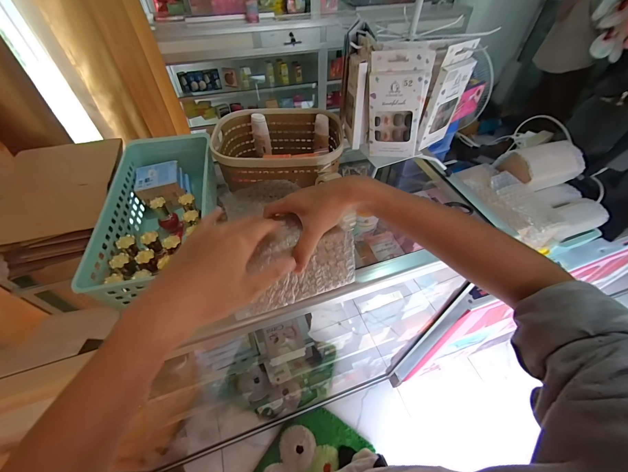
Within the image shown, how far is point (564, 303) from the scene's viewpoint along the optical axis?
0.736ft

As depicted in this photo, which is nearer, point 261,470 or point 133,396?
point 133,396

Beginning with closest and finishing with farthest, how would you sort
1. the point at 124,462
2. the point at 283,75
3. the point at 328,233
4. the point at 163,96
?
the point at 328,233 < the point at 124,462 < the point at 163,96 < the point at 283,75

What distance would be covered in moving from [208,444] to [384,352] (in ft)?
2.69

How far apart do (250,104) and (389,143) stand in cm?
158.7

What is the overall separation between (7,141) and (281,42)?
4.461 feet

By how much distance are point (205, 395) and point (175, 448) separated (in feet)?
0.62

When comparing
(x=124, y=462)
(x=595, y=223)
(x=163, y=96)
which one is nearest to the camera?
(x=595, y=223)

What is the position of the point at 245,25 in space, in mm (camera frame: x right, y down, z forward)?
(-365, -1113, 1435)

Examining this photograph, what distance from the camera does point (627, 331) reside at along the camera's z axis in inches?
8.17

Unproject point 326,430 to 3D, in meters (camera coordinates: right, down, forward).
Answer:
(0.050, 0.789, 1.100)

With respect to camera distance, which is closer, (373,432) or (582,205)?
(582,205)

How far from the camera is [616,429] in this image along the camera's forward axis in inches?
6.86

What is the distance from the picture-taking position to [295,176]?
43.4cm

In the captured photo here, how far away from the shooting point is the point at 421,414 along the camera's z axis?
1110 millimetres

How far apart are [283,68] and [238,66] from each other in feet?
0.86

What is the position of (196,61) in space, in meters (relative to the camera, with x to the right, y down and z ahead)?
(-0.683, -1.011, 1.573)

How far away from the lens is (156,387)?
84.1cm

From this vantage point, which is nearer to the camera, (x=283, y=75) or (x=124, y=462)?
(x=124, y=462)

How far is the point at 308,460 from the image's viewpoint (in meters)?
1.05

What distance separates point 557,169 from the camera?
63.3 centimetres

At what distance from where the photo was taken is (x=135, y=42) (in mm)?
1027

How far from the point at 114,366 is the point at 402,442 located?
4.084ft
